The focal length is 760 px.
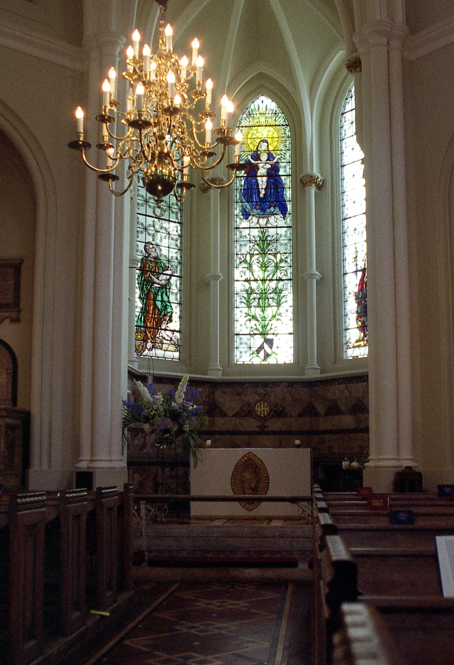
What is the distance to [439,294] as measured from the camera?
8622 mm

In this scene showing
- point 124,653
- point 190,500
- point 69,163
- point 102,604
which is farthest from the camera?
point 69,163

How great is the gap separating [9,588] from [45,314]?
5756mm

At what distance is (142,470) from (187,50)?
23.5 ft

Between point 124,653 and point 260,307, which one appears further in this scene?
point 260,307

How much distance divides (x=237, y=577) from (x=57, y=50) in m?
6.64

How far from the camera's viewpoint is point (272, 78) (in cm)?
1371

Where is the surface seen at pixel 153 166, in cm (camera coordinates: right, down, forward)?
(-56, -127, 589)

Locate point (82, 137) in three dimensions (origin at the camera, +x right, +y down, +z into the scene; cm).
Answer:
(-108, -146, 580)

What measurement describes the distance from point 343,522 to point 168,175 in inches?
119

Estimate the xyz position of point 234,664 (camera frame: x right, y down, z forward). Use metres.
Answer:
(0.04, 1.82, 4.11)

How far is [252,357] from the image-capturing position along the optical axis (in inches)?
510

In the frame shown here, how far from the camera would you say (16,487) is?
8.32m

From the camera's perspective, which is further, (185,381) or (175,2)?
(175,2)

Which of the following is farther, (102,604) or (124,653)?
(102,604)

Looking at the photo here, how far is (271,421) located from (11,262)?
15.4 feet

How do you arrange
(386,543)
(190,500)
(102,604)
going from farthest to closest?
(190,500) → (102,604) → (386,543)

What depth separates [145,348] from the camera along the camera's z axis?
40.0 feet

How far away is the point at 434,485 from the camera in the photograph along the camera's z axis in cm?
823

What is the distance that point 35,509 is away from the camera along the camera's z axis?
405 cm

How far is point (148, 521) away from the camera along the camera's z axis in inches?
338

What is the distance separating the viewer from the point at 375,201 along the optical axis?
345 inches

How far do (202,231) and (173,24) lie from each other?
332cm
